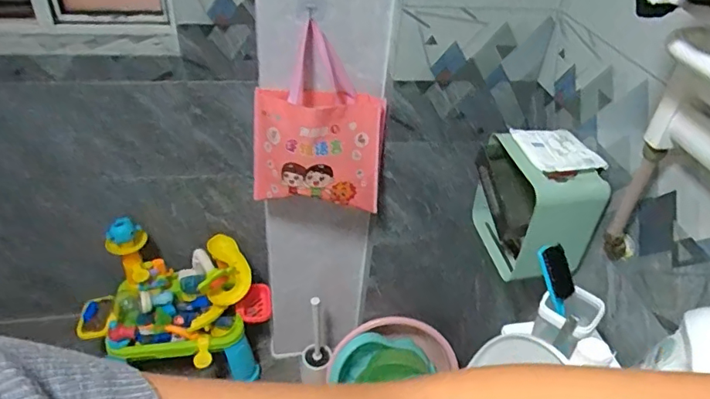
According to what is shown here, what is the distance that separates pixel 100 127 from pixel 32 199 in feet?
0.87

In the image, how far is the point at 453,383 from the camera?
0.947ft

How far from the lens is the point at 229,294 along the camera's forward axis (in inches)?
55.83

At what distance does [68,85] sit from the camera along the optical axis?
1.10 m

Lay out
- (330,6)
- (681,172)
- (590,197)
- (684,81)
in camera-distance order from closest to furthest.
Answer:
1. (684,81)
2. (681,172)
3. (590,197)
4. (330,6)

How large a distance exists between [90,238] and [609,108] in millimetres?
1279

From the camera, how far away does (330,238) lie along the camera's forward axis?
4.328 ft

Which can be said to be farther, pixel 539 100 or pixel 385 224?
pixel 385 224

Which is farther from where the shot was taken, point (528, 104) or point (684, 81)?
point (528, 104)

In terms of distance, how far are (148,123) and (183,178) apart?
179mm

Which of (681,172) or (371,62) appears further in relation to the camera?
(371,62)

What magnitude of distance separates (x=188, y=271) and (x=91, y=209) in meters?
0.31

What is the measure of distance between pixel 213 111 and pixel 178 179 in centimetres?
22.9

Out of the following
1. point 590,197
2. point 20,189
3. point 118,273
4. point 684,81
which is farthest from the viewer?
point 118,273

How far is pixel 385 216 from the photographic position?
126.8 cm

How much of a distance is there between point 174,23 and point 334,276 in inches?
28.93

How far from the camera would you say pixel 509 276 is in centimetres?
89.4

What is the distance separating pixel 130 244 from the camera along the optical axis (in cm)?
133.0

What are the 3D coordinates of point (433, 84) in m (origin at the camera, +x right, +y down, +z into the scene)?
(0.155, -0.228, 1.006)

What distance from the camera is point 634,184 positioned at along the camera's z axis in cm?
72.6

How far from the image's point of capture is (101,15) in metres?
1.15

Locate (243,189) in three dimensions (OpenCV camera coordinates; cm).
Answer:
(-30.2, -2.6, 137.2)

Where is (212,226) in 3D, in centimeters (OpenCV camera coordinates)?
(-40.1, 7.7, 142.4)
